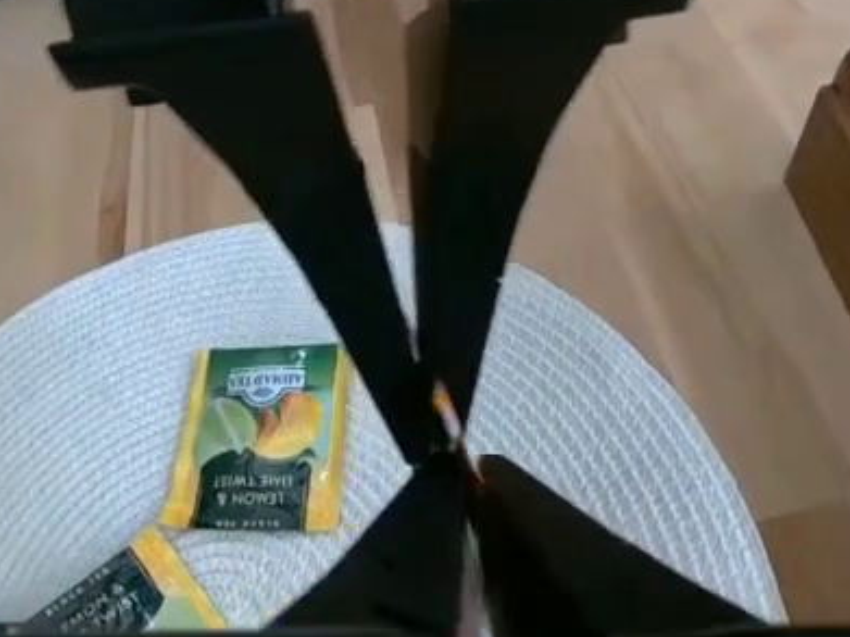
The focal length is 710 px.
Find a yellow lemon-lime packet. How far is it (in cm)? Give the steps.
Pixel: (259, 457)
Opposite edges: (184, 430), (342, 442)
Apparent size = sqrt((342 - 184)^2 + (442 - 430)^2) = 158 px
Real size: about 6.4 cm
Depth = focal length * real size / apparent size = 710 * 6.4 / 158 = 28.8 cm
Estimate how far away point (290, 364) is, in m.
0.283
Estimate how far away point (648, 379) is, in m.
0.259
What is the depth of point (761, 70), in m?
0.333
